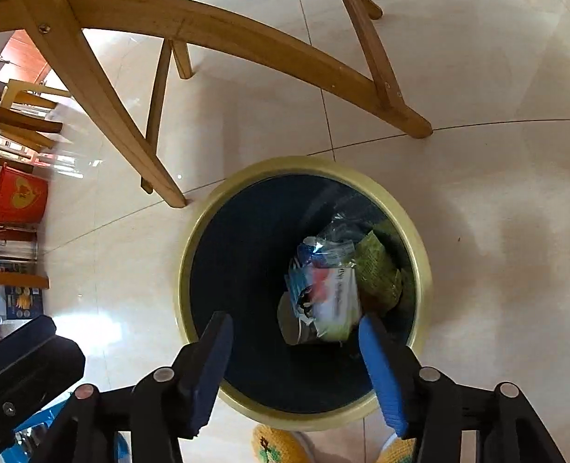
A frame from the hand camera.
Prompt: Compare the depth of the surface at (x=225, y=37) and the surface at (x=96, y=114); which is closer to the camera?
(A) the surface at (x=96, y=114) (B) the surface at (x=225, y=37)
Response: (B) the surface at (x=225, y=37)

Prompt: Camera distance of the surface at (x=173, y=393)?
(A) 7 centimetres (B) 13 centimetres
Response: (A) 7 centimetres

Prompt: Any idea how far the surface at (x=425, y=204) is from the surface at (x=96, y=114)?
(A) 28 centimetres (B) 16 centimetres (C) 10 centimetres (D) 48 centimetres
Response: (D) 48 centimetres

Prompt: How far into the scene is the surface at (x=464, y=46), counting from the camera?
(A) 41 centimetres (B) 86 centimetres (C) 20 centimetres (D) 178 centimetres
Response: (A) 41 centimetres

